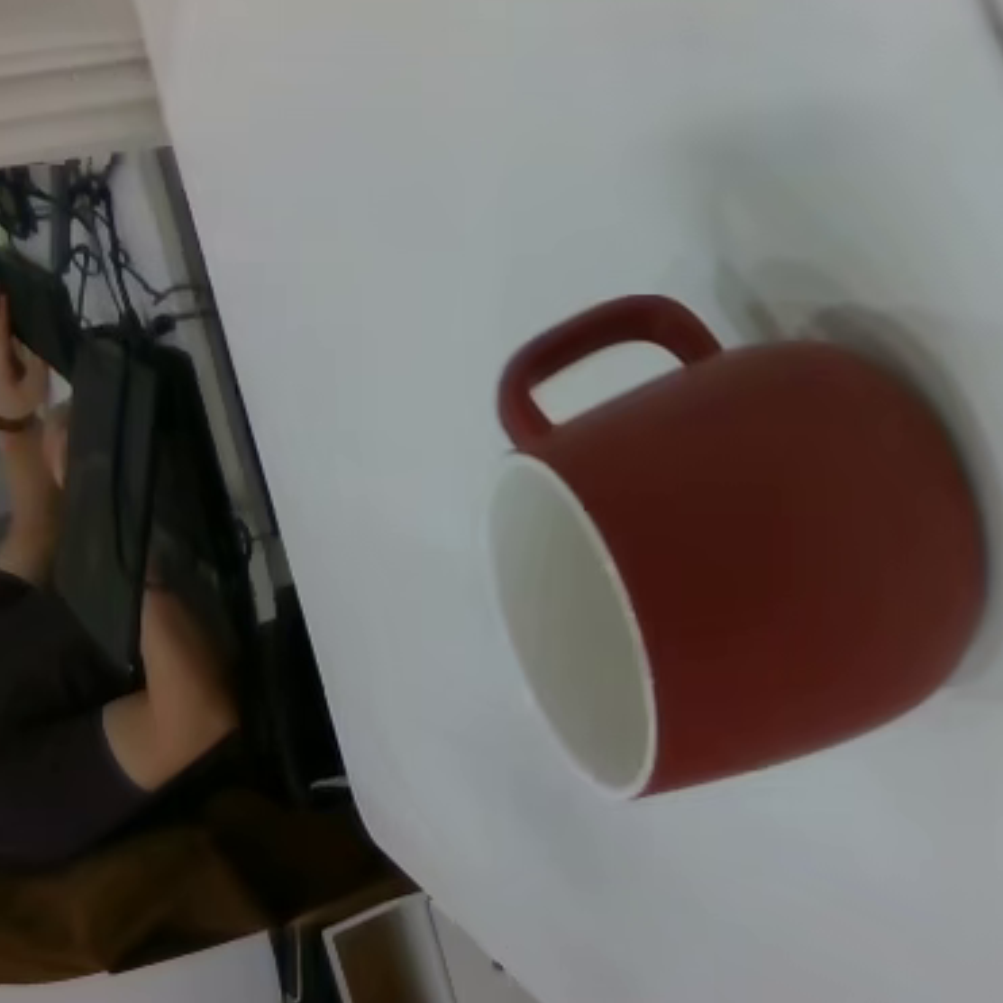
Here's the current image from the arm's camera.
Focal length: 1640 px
(1) Does the red cup appear somewhere other than right of the photo's centre?
Solution: No.
(2) With col = int(2 * x / width), which index would the red cup get, column 0 or column 1?
Solution: Column 1.
